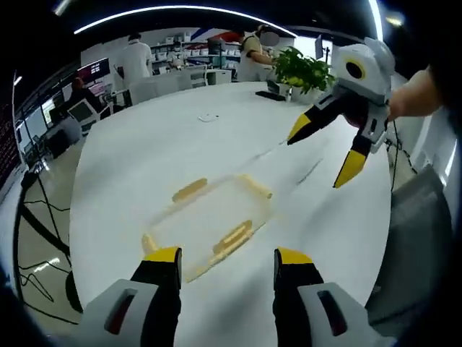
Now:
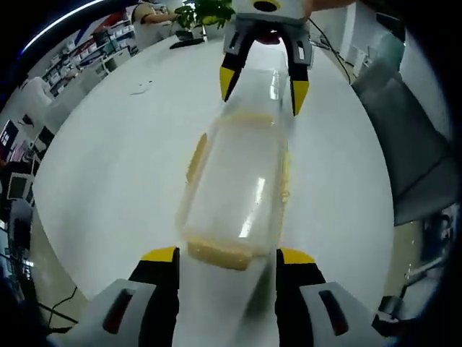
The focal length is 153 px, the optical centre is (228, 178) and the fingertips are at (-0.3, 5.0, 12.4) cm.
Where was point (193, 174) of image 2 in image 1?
[180, 199]
